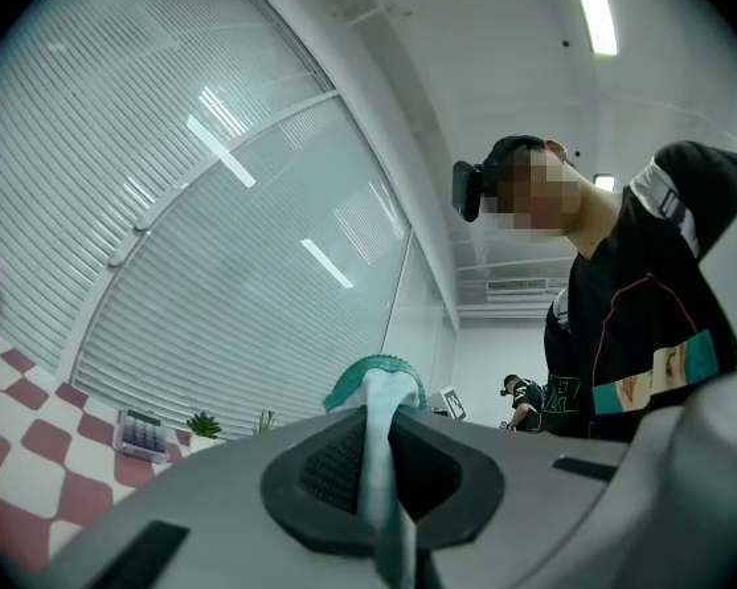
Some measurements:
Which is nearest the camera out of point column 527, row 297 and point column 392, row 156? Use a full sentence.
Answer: Of point column 527, row 297 and point column 392, row 156, the one in front from the camera's view is point column 392, row 156.
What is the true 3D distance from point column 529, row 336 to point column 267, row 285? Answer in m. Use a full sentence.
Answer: Going straight from point column 529, row 336 to point column 267, row 285 covers 3.71 m.
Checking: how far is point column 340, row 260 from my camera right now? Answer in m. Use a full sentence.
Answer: Measured from the camera, point column 340, row 260 is 0.88 m away.
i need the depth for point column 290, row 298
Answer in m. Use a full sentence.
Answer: From the viewpoint of this photo, point column 290, row 298 is 0.65 m away.
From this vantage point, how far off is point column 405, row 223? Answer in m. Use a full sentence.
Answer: The image puts point column 405, row 223 at a depth of 1.50 m.
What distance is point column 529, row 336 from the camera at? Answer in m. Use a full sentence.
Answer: The range from the camera to point column 529, row 336 is 2.71 m.
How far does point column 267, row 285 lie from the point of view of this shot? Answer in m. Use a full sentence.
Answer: Point column 267, row 285 has a depth from the camera of 0.59 m.
